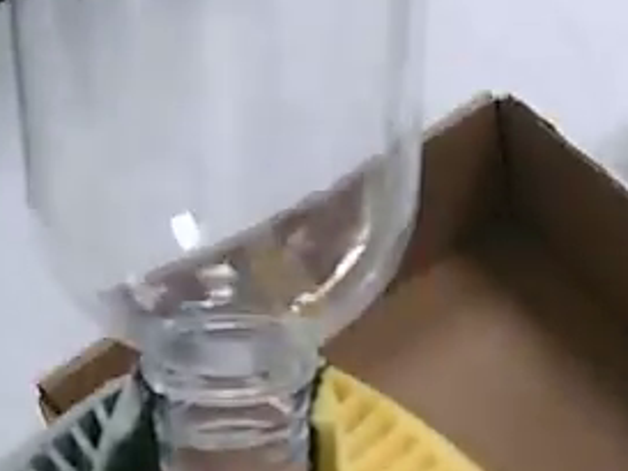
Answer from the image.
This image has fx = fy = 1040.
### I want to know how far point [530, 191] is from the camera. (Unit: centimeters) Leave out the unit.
31.5

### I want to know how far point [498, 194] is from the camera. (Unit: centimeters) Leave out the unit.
32.8

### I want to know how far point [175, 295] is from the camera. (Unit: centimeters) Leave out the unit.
11.5

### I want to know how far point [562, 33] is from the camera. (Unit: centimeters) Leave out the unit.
37.2

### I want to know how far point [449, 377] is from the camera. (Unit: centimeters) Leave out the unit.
29.9

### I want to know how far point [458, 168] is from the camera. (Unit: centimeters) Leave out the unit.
31.4

